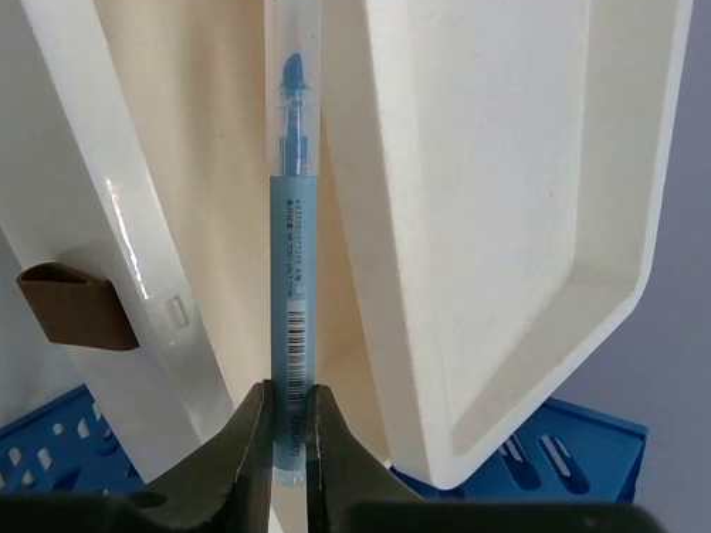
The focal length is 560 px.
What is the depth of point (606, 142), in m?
0.285
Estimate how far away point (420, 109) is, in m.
0.170
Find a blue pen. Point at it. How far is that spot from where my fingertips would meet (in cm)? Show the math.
Where the fingertips would meet: at (293, 392), depth ~ 14.9 cm
Blue pen: at (293, 9), depth ~ 12.1 cm
Ahead = object depth - fingertip depth = 12.1 - 14.9 = -2.8 cm
Right of the fingertips ~ 0.1 cm
Down from the fingertips ~ -8.7 cm
Straight-line distance = sqrt(ahead**2 + right**2 + down**2) = sqrt((-2.8)**2 + 0.1**2 + (-8.7)**2) = 9.1 cm
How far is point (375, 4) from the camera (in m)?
0.135
